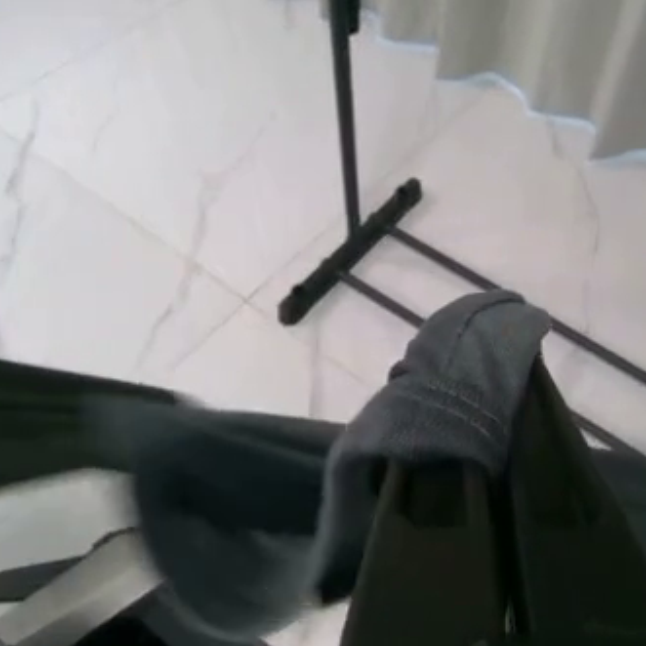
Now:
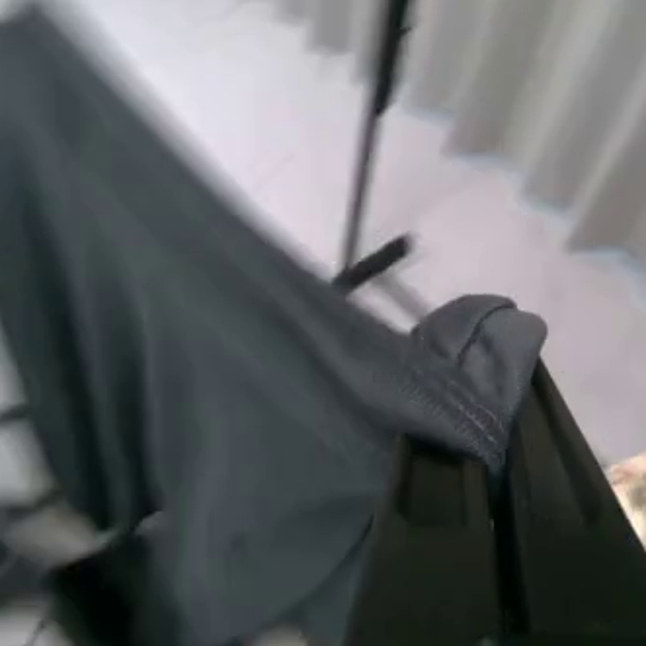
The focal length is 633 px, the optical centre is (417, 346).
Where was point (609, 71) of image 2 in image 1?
out of view
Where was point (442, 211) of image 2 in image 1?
[446, 145]
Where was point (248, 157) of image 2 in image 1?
[224, 131]
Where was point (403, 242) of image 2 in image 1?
[407, 192]
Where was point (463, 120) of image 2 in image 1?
[450, 42]
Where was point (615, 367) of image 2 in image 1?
out of view
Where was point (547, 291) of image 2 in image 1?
[582, 210]
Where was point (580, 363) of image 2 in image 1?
[635, 283]
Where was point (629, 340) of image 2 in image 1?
out of view
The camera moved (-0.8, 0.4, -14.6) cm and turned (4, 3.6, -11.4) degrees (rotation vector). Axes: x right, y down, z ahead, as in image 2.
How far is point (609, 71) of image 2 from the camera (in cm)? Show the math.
In image 1: out of view, so can't triangulate
Depth by eye ≈ 132.3 cm
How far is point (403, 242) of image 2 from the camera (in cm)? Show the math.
In image 1: (407, 192)
Lens distortion: small
Corrected for the turn = (407, 192) rotated by (-4, -3.6, 11.4) degrees = (394, 235)
Disparity in x = 394 - 403 = -9 px, too small to triangulate
Depth by eye ≈ 142.0 cm
